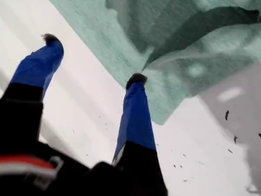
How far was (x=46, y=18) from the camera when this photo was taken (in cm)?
27.3

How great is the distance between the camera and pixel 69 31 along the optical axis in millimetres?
268

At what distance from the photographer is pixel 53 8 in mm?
260

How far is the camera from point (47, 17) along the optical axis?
272 mm

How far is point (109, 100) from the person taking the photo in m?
0.294

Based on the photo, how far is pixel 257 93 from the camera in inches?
7.87

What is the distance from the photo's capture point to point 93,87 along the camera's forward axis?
0.981 ft
